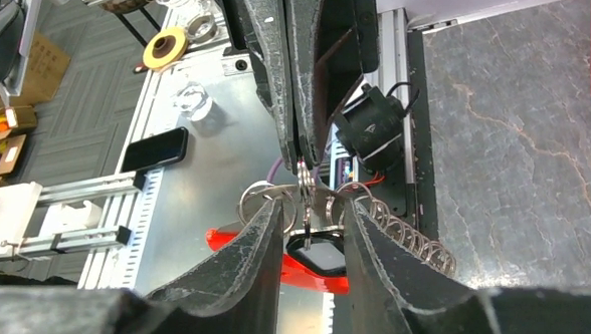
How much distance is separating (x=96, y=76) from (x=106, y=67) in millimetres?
77

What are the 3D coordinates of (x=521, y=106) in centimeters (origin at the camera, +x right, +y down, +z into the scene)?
(32.3, -8.6, 59.8)

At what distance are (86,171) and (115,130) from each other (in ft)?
0.82

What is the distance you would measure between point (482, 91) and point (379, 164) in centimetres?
19.8

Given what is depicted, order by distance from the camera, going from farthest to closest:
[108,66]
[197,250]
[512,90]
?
[108,66] > [197,250] > [512,90]

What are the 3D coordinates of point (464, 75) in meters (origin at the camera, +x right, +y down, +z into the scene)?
(0.266, -0.143, 0.662)

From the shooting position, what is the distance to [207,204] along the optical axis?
29.65 inches

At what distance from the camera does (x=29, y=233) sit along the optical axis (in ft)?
2.97

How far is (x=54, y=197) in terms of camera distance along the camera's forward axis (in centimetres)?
90.7

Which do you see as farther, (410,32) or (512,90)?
(410,32)

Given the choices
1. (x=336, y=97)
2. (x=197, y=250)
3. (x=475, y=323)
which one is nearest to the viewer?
(x=475, y=323)

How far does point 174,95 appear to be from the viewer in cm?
86.6

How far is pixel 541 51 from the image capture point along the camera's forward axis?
0.62m

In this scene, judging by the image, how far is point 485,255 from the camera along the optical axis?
526 mm

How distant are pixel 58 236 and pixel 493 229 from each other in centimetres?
75.2

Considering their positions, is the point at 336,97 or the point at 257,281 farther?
the point at 336,97

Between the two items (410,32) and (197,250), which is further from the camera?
(410,32)

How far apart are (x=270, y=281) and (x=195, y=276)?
1.7 cm

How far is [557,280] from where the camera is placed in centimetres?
48.1

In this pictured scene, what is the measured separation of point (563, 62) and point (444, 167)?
0.23 metres

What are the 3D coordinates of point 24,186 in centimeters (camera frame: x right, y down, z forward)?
(-55.3, 3.9, 91.2)

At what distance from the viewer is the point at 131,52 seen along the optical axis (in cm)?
267.1

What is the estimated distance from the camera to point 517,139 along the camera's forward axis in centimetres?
57.8
